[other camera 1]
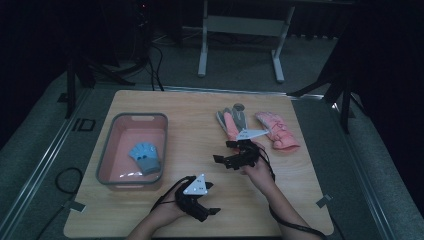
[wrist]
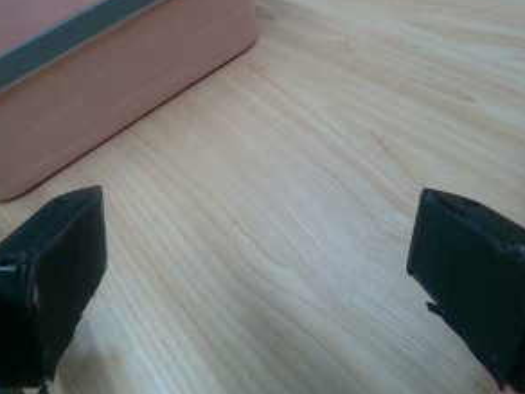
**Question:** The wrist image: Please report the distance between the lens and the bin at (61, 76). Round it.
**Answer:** The camera is 9 in from the bin at (61, 76).

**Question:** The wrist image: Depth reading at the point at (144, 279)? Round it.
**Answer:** 8 in from the camera.

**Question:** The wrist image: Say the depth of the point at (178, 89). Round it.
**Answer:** The point at (178, 89) sits about 11 in away.

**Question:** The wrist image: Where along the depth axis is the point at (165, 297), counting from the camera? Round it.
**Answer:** Depth: 7 in.

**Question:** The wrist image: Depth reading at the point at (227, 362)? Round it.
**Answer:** Depth: 7 in.

